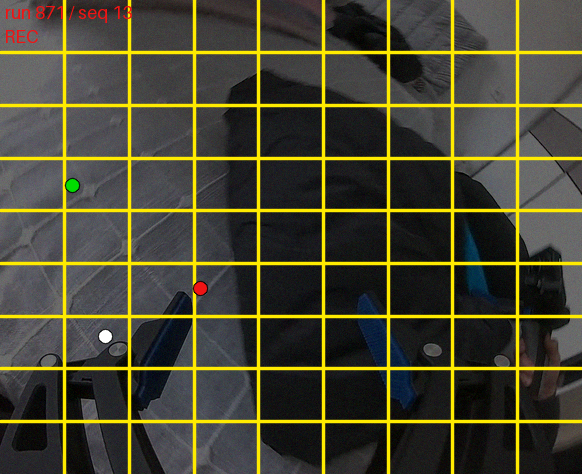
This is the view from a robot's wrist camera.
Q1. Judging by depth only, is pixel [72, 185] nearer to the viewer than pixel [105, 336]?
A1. No

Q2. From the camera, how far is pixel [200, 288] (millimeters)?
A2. 201 mm

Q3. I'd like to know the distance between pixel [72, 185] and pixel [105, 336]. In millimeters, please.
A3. 134 mm

